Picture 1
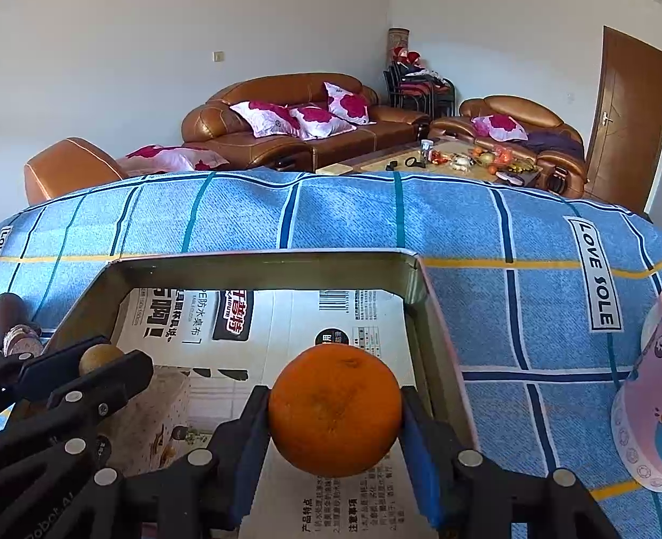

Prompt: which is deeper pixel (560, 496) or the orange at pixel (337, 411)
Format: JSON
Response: {"value": "orange at pixel (337, 411)"}

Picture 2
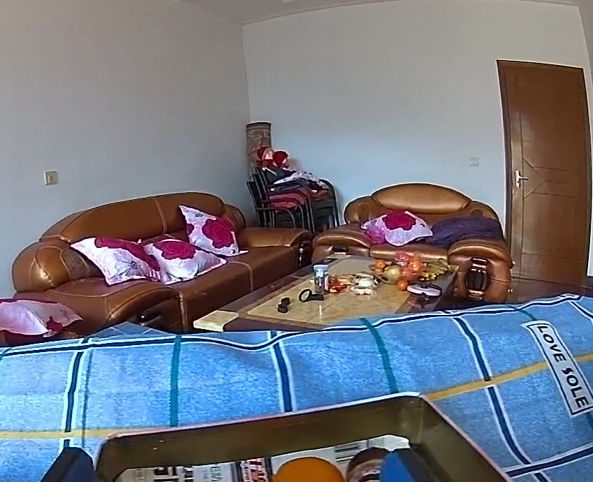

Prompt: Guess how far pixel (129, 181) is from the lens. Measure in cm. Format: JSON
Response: {"value_cm": 304.4}

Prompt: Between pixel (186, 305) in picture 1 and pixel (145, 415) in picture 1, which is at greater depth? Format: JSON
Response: {"value": "pixel (186, 305) in picture 1"}

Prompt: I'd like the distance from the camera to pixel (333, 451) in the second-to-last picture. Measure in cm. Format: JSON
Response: {"value_cm": 8.6}

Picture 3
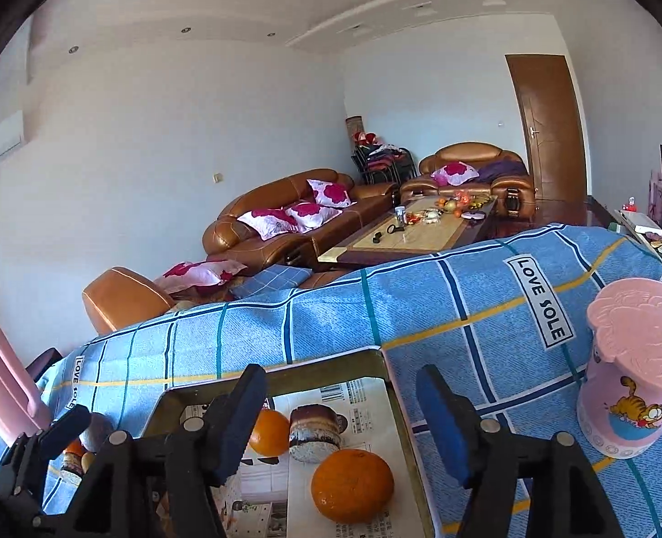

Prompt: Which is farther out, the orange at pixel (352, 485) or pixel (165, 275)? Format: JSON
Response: {"value": "pixel (165, 275)"}

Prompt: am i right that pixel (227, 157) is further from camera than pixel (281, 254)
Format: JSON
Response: {"value": true}

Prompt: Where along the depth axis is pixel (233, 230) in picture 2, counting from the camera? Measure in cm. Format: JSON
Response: {"value_cm": 331.2}

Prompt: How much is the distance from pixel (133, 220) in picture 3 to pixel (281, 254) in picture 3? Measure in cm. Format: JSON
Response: {"value_cm": 133.6}

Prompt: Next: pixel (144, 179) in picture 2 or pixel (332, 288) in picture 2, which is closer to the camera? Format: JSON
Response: {"value": "pixel (332, 288) in picture 2"}

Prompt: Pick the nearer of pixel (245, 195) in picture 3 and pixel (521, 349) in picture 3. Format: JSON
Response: {"value": "pixel (521, 349) in picture 3"}

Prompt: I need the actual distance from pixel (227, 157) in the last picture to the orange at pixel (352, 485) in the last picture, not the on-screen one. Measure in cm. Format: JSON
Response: {"value_cm": 296.6}

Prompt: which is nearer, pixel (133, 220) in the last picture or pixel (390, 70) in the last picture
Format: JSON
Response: {"value": "pixel (133, 220) in the last picture"}

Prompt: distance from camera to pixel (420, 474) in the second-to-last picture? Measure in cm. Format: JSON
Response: {"value_cm": 8.6}

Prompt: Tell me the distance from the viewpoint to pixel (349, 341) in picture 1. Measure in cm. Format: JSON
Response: {"value_cm": 18.6}

